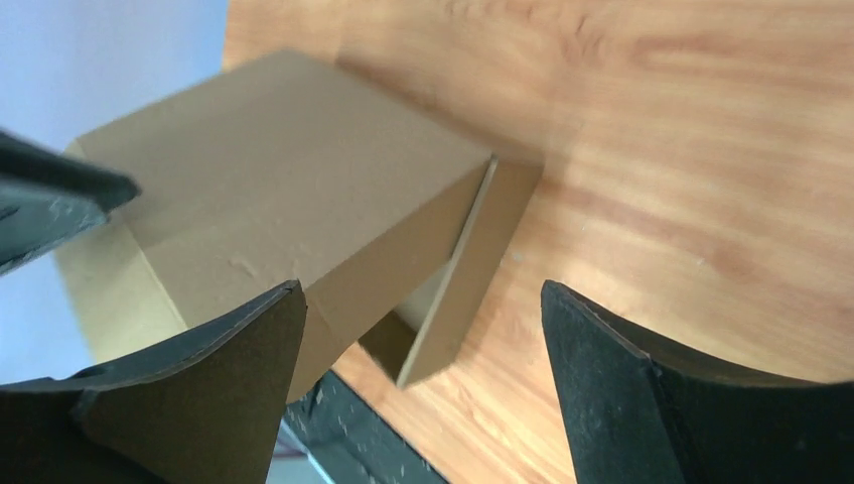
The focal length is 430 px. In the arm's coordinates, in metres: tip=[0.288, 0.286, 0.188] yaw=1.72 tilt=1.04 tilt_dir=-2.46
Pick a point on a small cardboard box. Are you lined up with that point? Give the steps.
Small cardboard box: at (312, 187)
Going straight down, the gripper lands at: (593, 258)
Error right in the image ~ -0.110 m
Error up in the image ~ 0.045 m
Image right, in the arm's axes = (cos(yaw), sin(yaw)) = (cos(1.72), sin(1.72)) = (-0.149, 0.989)
Image up, in the arm's axes = (-sin(yaw), cos(yaw)) = (-0.989, -0.149)
Move = error right * image right + error up * image up = -0.110 * (-0.149, 0.989) + 0.045 * (-0.989, -0.149) = (-0.028, -0.115) m
Target = tip + move = (0.288, 0.286) + (-0.028, -0.115) = (0.260, 0.171) m
Distance to move = sqrt((-0.028)**2 + (-0.115)**2) = 0.118 m
Lined up (within 0.02 m)? 0.118 >= 0.02, so no
